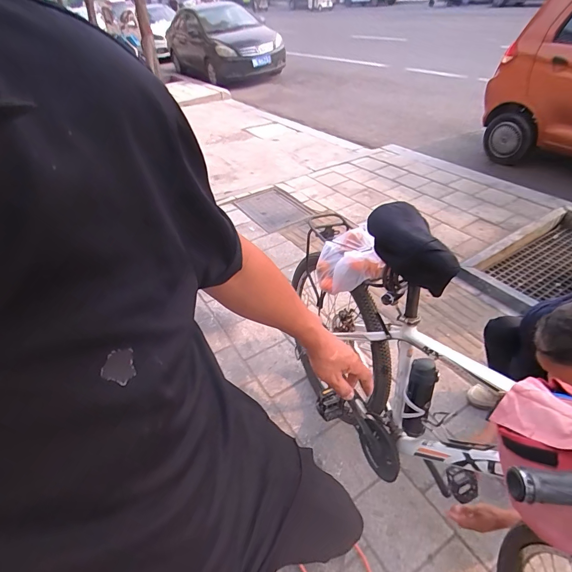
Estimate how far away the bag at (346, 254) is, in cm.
102.9
